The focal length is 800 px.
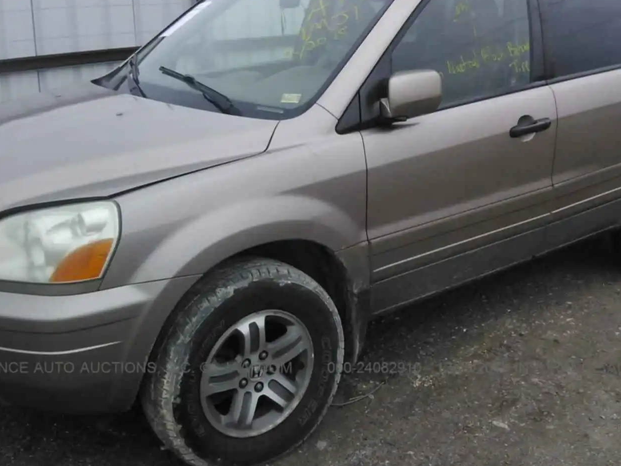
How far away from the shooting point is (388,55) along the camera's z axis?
317 centimetres

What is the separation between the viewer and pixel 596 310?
437 centimetres

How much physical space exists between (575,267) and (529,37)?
5.87 feet

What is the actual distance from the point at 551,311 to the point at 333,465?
185cm

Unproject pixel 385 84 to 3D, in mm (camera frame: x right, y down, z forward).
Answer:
(294, -584, 3113)

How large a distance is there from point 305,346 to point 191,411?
1.61 feet

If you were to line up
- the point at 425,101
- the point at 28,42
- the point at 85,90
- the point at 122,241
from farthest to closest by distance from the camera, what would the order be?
the point at 28,42 → the point at 85,90 → the point at 425,101 → the point at 122,241

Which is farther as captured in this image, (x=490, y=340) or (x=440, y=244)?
(x=490, y=340)

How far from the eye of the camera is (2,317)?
247 cm

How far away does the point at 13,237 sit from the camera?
251cm

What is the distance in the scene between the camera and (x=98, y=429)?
3285mm

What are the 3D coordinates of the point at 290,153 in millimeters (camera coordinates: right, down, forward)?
(-72, -289, 2887)

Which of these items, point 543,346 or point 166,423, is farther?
point 543,346

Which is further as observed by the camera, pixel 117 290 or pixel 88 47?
pixel 88 47

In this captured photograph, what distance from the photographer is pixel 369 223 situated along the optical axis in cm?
313

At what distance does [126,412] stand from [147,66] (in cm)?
157

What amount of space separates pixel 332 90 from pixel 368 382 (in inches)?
53.9

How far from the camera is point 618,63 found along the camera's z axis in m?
4.14

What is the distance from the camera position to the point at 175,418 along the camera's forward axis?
2724 millimetres

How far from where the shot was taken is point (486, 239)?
3.62m

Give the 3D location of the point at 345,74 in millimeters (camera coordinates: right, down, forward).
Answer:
(136, -615, 3081)

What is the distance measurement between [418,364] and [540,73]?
1491 mm

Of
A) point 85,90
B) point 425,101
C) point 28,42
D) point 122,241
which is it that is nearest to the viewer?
point 122,241
